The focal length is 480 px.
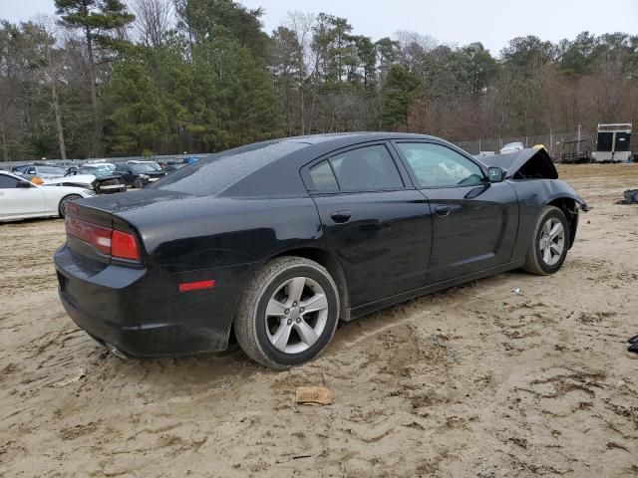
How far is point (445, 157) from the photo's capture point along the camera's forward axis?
404 centimetres

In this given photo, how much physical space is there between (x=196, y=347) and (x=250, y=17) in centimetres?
6205

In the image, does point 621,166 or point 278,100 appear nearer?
point 621,166

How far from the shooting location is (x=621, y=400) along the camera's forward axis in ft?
8.47

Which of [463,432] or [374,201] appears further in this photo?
[374,201]

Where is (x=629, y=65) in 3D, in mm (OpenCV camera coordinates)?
(35011, -19613, 54188)

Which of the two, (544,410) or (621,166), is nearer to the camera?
(544,410)

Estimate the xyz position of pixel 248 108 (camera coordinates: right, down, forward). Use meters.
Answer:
(-7.17, -13.37, 49.03)

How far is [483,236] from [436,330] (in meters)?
0.99

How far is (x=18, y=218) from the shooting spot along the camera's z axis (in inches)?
436

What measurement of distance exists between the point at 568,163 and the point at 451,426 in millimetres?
32241

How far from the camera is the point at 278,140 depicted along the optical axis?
149 inches

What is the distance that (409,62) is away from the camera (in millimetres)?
67250

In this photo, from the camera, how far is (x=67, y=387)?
2.93 metres

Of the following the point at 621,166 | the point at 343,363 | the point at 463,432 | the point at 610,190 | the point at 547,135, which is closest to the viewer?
the point at 463,432

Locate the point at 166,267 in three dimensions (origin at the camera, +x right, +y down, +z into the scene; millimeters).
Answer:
(-801, 150, 2531)

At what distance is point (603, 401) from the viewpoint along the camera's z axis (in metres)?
2.58

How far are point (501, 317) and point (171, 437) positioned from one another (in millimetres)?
2621

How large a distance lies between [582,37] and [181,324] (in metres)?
77.5

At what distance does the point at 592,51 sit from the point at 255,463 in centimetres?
7632

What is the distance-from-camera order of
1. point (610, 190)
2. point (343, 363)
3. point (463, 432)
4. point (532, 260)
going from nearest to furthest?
point (463, 432), point (343, 363), point (532, 260), point (610, 190)

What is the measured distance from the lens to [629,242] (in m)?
6.36

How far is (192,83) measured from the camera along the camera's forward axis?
45.8 metres
